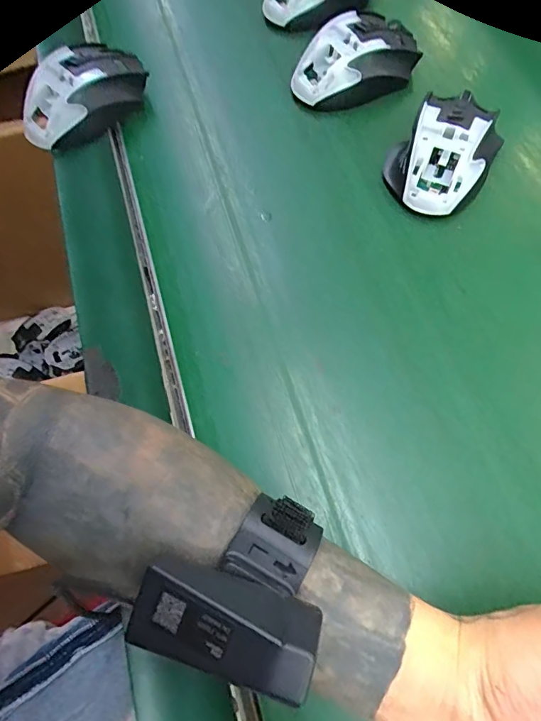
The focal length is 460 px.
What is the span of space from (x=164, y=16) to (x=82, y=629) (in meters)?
0.574

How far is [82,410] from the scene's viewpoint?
0.221m

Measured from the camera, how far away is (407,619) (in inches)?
7.79

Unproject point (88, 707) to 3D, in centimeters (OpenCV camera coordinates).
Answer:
(-13.3, 25.4, 33.5)

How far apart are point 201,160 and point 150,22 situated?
20.0cm

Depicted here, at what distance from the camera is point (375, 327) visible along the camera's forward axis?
32.3cm

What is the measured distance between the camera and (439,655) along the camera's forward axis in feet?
0.624

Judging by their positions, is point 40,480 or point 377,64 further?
point 377,64

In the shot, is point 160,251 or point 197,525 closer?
point 197,525

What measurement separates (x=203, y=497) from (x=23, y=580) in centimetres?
94.2

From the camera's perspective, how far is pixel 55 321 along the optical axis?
860mm

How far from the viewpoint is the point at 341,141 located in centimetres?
39.6

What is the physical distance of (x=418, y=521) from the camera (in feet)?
0.899

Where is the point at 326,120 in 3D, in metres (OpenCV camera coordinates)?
(0.049, -0.213, 0.408)

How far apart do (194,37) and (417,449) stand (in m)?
0.450

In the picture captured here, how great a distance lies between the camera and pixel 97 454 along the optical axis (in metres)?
0.207

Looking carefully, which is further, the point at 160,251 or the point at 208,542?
the point at 160,251

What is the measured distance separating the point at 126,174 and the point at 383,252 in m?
0.224

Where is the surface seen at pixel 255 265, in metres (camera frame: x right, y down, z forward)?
(-0.011, -0.071, 0.345)

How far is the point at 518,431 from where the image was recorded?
0.291 metres

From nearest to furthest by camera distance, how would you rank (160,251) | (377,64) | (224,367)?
(224,367)
(160,251)
(377,64)

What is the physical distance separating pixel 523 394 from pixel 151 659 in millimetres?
268

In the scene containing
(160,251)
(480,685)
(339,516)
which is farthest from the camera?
(160,251)
